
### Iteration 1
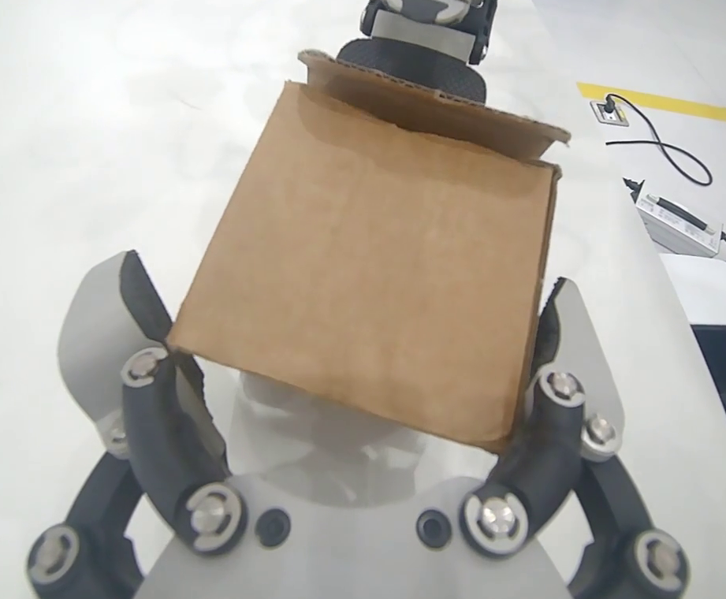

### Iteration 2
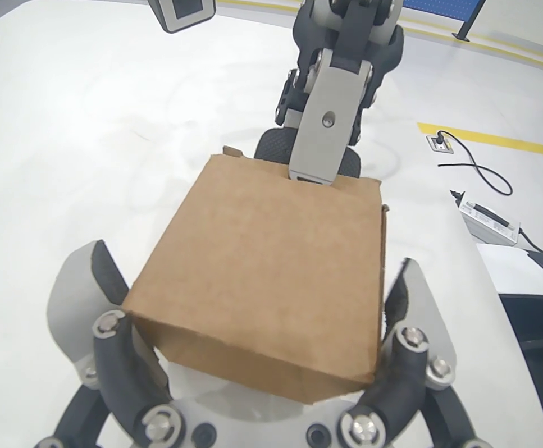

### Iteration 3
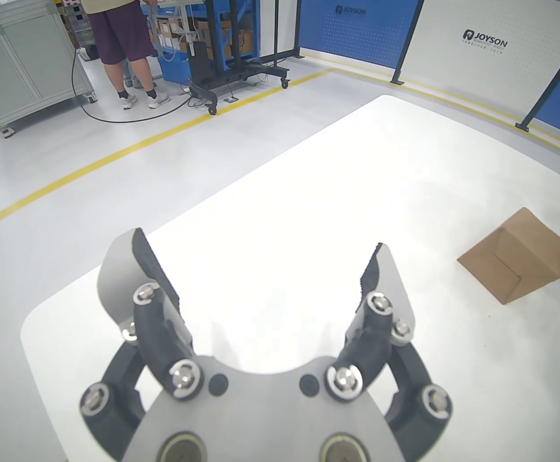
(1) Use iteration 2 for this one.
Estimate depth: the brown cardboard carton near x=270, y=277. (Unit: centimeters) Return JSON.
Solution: {"estimate_cm": 9.1}

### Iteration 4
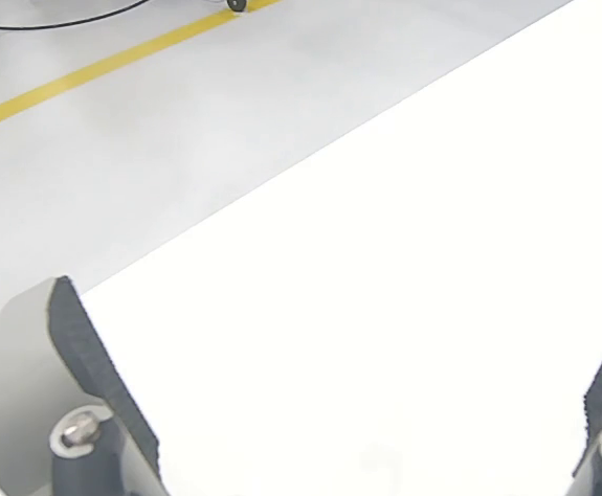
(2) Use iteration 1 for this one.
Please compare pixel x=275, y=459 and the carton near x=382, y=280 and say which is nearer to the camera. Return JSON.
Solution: {"estimate": "carton near x=382, y=280"}
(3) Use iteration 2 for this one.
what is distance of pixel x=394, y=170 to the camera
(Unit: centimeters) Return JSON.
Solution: {"estimate_cm": 27.9}
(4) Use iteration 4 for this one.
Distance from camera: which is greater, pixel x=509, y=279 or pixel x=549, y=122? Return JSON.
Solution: {"estimate": "pixel x=549, y=122"}
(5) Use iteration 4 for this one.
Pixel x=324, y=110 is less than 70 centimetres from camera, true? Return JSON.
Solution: {"estimate": false}
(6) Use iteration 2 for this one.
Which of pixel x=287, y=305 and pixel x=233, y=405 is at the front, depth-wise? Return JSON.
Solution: {"estimate": "pixel x=287, y=305"}
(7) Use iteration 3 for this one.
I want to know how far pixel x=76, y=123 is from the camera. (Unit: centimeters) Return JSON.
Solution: {"estimate_cm": 175.9}
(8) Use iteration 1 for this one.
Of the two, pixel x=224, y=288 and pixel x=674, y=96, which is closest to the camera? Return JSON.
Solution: {"estimate": "pixel x=224, y=288"}
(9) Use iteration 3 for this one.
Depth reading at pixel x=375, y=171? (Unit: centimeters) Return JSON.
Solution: {"estimate_cm": 43.6}
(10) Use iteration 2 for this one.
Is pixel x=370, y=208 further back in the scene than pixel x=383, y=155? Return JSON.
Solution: {"estimate": false}
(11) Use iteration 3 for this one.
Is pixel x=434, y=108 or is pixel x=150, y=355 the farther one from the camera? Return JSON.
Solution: {"estimate": "pixel x=434, y=108"}
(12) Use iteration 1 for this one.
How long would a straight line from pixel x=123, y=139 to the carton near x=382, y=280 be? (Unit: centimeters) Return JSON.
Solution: {"estimate_cm": 20.6}
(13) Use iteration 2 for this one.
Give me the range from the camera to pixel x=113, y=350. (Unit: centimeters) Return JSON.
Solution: {"estimate_cm": 6.7}
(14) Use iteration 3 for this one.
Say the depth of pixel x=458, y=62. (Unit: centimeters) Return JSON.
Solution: {"estimate_cm": 217.1}
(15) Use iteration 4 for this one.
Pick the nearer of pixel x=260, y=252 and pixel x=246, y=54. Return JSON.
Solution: {"estimate": "pixel x=260, y=252"}
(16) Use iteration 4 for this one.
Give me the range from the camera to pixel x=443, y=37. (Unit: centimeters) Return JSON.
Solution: {"estimate_cm": 180.4}
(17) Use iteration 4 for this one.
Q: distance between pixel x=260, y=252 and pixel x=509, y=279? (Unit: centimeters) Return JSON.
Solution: {"estimate_cm": 16.4}
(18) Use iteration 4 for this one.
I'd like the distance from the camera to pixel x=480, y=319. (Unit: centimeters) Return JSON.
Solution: {"estimate_cm": 29.3}
